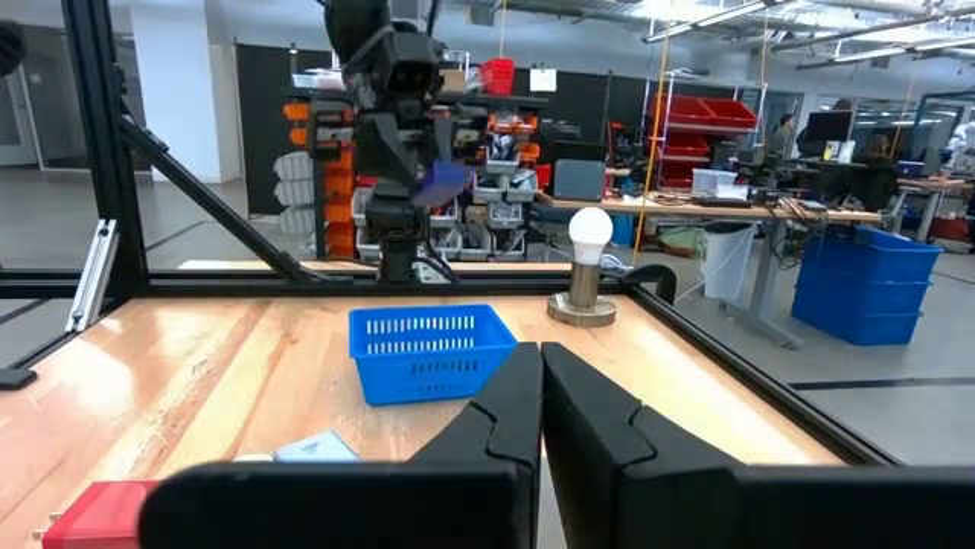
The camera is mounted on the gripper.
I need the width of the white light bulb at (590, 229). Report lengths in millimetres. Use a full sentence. Side to side, the width of the white light bulb at (590, 229) is about 52mm.
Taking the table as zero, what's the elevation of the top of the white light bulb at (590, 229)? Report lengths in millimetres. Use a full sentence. Measured up from the table, the highest point of the white light bulb at (590, 229) is at 141mm.
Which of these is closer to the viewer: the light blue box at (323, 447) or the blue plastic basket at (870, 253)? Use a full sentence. Out of the light blue box at (323, 447) and the blue plastic basket at (870, 253), closest to the camera is the light blue box.
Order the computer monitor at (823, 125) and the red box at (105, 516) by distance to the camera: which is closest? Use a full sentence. Comparing how far the computer monitor at (823, 125) and the red box at (105, 516) are from the camera, the nearer is the red box.
